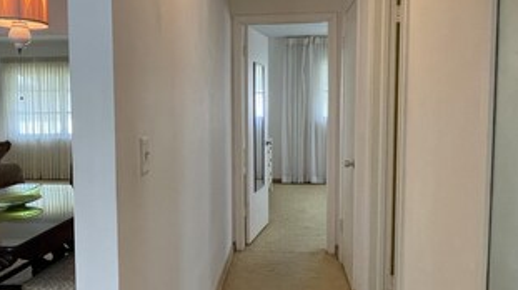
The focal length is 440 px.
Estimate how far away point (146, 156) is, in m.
1.473
